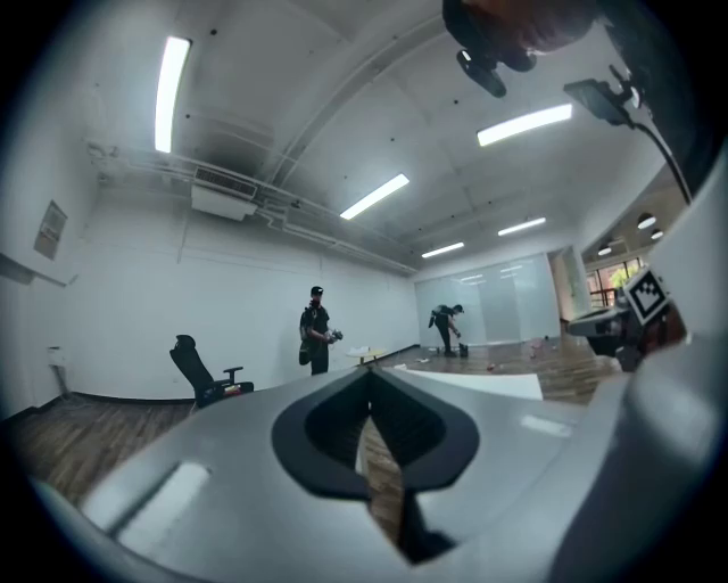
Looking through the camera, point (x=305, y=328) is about 2.17 m away.
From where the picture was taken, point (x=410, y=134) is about 1.81 m away.
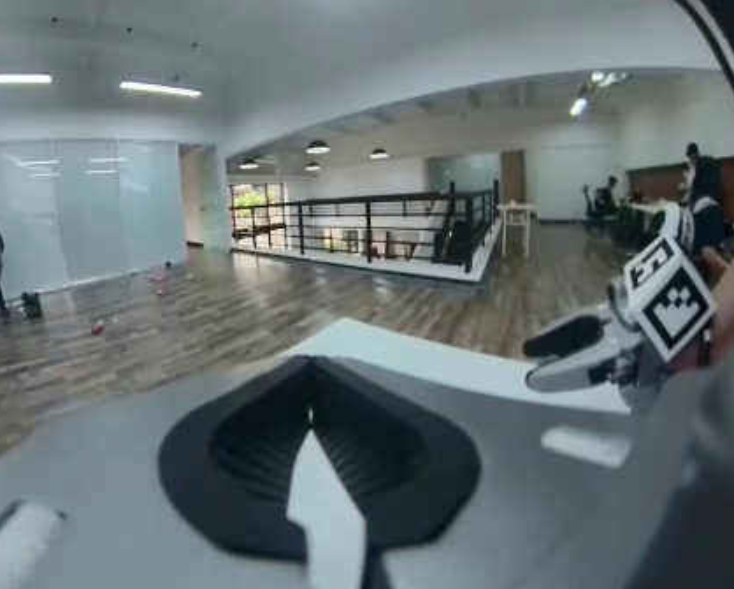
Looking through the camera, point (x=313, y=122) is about 2.85 m away.
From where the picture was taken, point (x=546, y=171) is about 4.48 m away.
